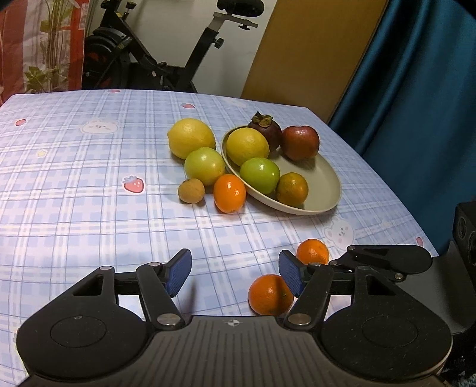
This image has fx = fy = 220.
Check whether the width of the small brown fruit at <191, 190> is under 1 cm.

No

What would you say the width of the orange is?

About 4 cm

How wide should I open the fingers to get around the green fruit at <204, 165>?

About 5 cm

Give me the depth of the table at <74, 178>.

About 22 cm

